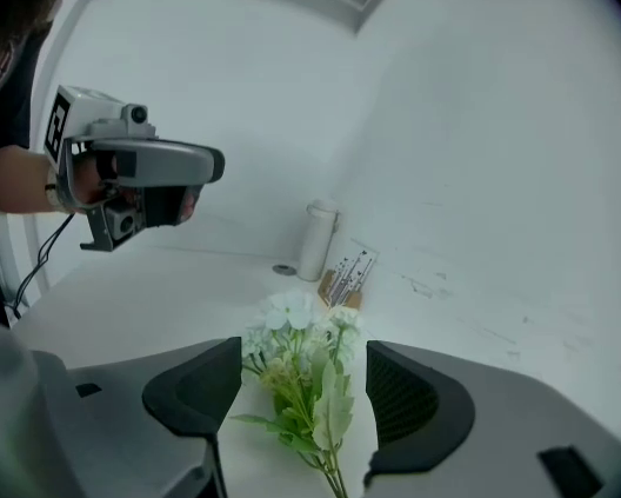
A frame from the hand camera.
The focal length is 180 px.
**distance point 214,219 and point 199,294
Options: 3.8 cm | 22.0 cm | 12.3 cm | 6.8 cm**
22.0 cm

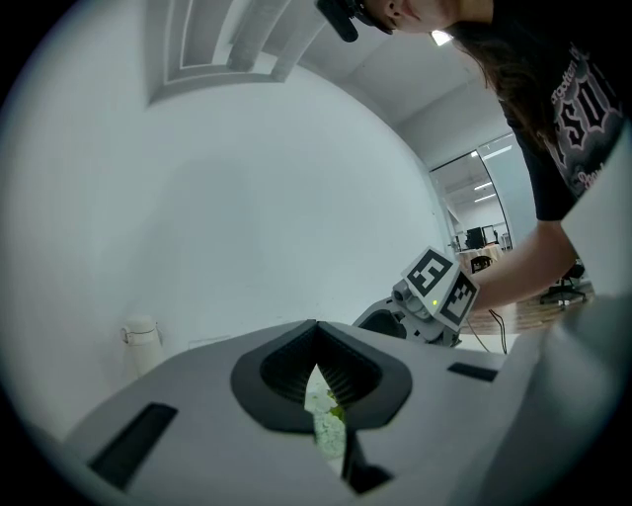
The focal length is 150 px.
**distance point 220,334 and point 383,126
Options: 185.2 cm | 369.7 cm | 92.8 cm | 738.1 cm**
185.2 cm

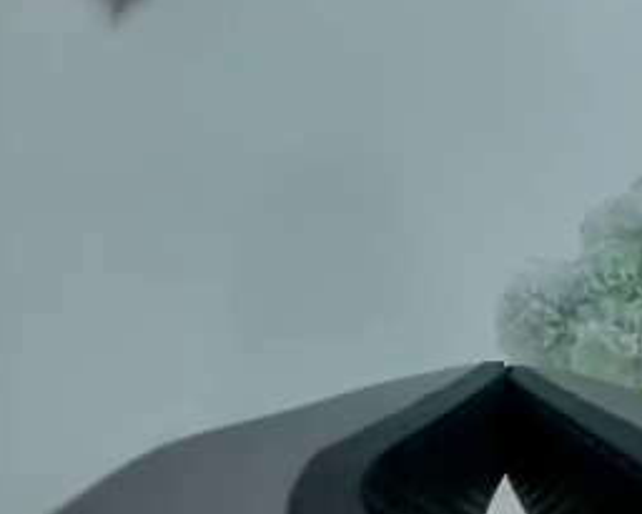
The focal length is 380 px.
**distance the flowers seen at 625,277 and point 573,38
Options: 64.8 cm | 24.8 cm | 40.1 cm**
64.8 cm

